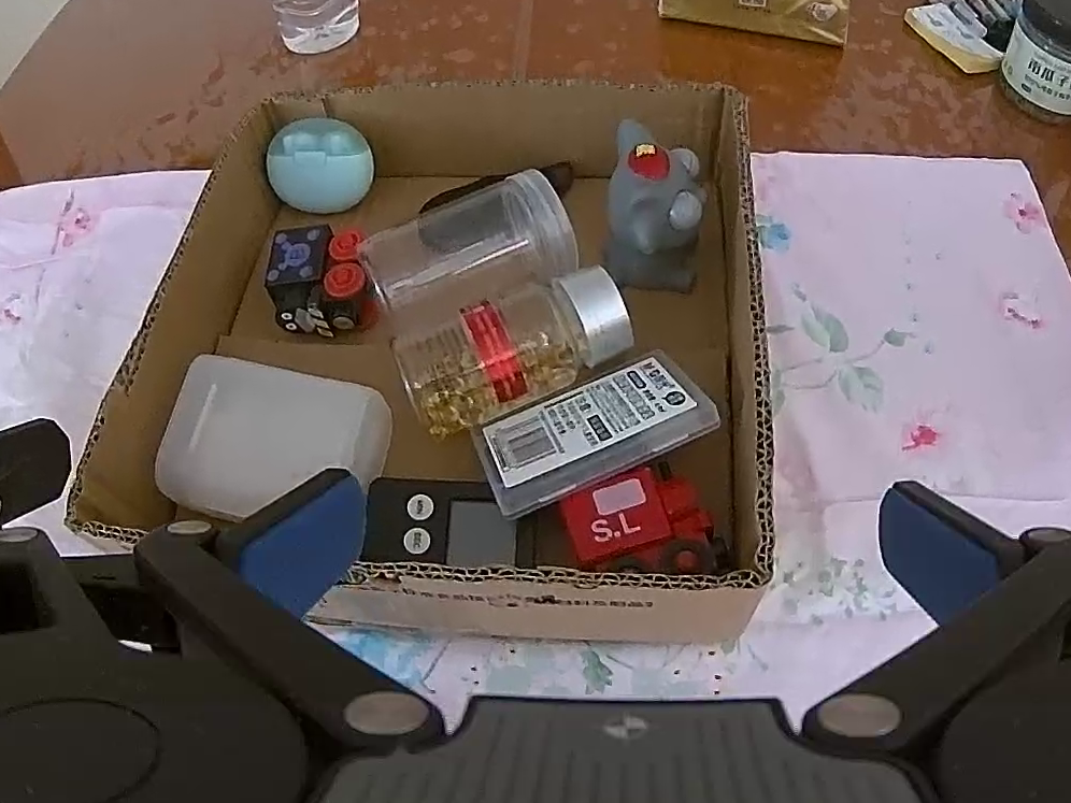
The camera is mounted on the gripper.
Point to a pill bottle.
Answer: (510, 353)
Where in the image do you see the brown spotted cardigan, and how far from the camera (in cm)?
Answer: I'd need a view that shows the brown spotted cardigan, and this one doesn't.
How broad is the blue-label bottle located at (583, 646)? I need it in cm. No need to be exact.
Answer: I'd need a view that shows the blue-label bottle, and this one doesn't.
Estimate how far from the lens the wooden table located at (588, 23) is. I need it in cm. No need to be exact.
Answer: About 54 cm.
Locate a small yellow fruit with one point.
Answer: This photo doesn't show any small yellow fruit.
